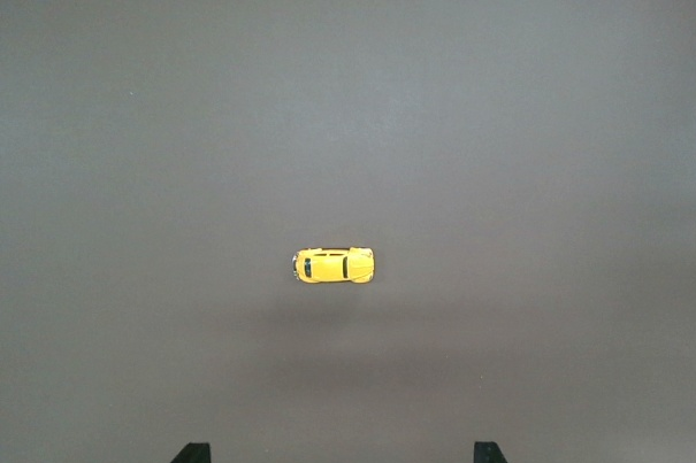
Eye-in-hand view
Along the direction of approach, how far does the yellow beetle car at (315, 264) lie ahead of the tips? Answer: 43.0 cm
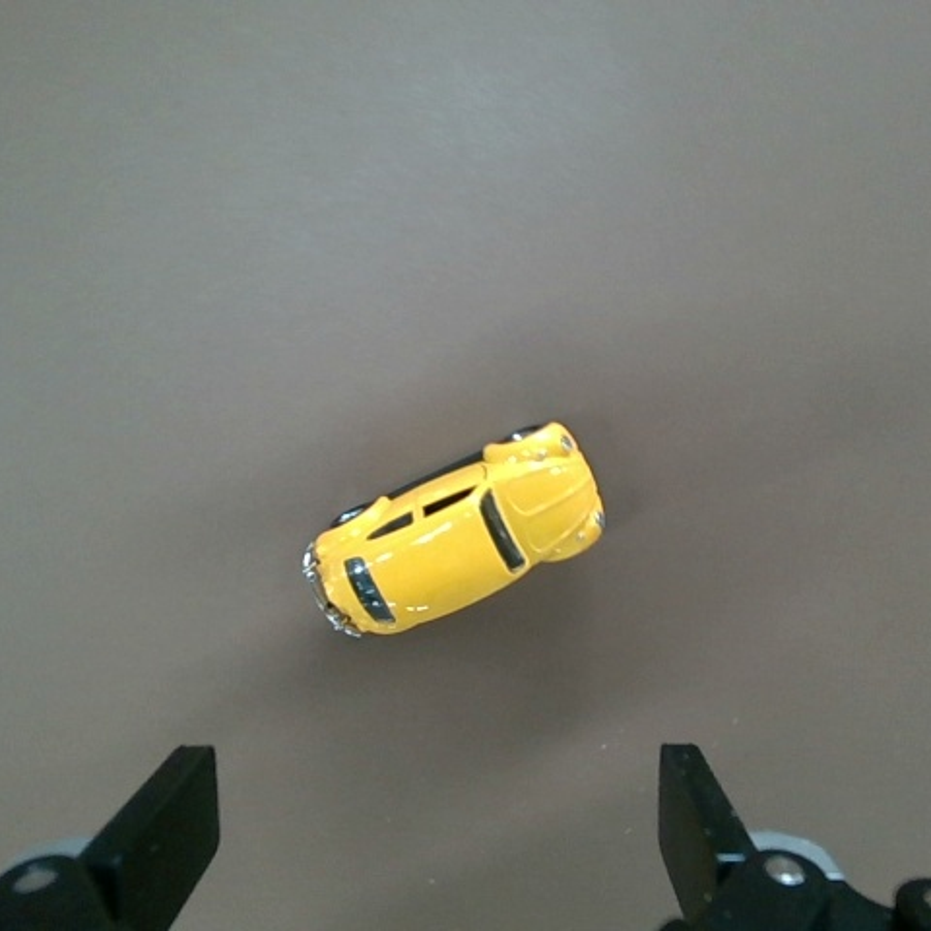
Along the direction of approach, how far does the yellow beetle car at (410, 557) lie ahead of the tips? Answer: 9.0 cm
